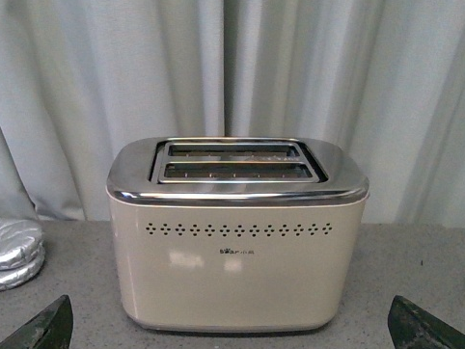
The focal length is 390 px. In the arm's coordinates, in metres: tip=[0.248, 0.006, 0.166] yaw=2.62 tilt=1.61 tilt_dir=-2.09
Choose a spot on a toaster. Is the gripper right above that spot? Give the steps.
Toaster: pixel (234, 228)
Going straight down, the gripper lands: below the picture
Offset right in the picture ≈ 0.027 m
Offset up in the picture ≈ 0.226 m
Picture right, in the arm's axes = (cos(yaw), sin(yaw)) = (cos(2.62), sin(2.62)) = (-0.867, 0.498)
Picture up, in the arm's axes = (-sin(yaw), cos(yaw)) = (-0.498, -0.867)
Move = offset right · picture right + offset up · picture up = 0.027 · (-0.867, 0.498) + 0.226 · (-0.498, -0.867) = (-0.136, -0.182) m
Target = tip + move = (0.248, 0.006) + (-0.136, -0.182) = (0.112, -0.176) m
Length of the move = √((-0.136)² + (-0.182)²) = 0.227 m
Lined up (within 0.02 m)? 0.227 ≥ 0.02, so no
